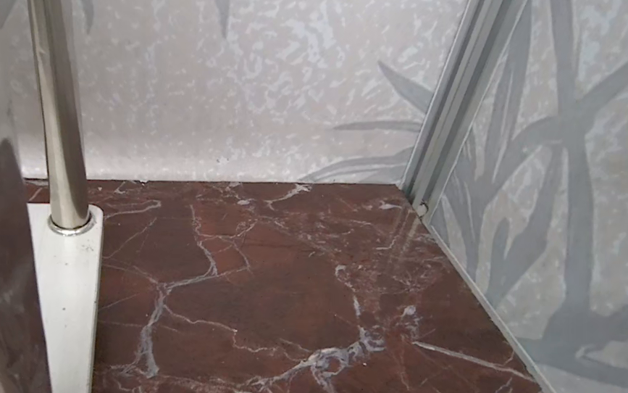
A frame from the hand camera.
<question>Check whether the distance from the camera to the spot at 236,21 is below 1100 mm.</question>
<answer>Yes.</answer>
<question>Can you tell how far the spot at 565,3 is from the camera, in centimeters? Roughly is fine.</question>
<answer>Around 47 cm.</answer>
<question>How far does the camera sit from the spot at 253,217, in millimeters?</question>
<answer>Around 468 mm.</answer>
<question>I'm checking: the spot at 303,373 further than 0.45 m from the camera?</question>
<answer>No.</answer>
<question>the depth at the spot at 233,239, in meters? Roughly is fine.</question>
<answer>Around 0.43 m.</answer>
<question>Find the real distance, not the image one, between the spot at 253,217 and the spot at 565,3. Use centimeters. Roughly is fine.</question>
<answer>Around 30 cm.</answer>
